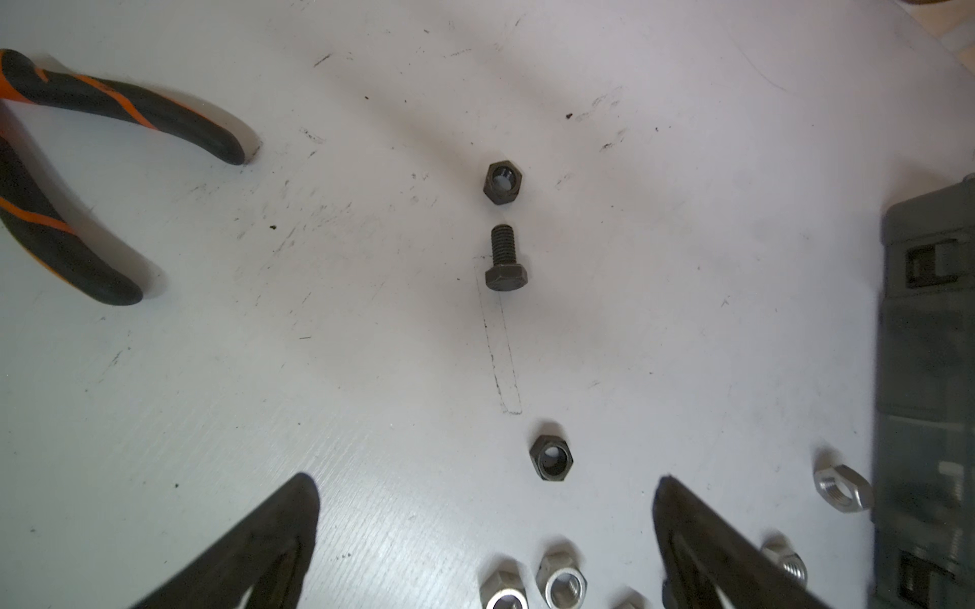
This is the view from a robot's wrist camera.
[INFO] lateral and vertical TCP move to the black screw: 1.3 cm to the right, 2.2 cm up
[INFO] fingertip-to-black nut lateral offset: 3.9 cm to the right
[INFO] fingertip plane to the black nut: 7.7 cm
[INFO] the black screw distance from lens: 18.7 cm
